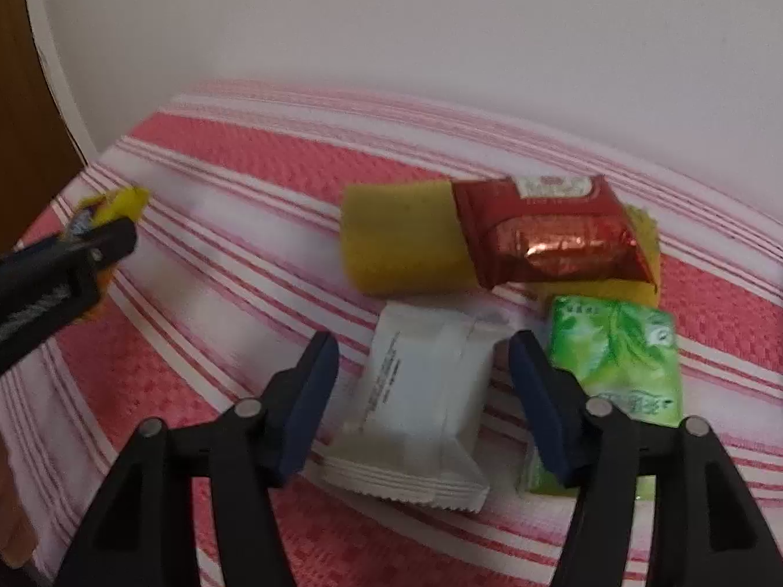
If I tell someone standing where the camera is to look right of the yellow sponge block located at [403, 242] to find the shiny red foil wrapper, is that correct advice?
Yes
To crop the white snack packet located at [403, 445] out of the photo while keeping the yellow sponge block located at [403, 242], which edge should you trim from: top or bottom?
Bottom
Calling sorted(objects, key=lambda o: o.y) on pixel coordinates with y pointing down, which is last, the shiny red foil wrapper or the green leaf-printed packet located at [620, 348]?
The green leaf-printed packet
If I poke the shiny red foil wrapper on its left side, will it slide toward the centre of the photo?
No
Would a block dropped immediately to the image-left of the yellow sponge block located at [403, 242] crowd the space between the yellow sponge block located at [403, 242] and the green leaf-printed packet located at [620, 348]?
No
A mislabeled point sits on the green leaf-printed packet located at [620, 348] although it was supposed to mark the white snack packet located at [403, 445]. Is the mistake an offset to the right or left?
Right
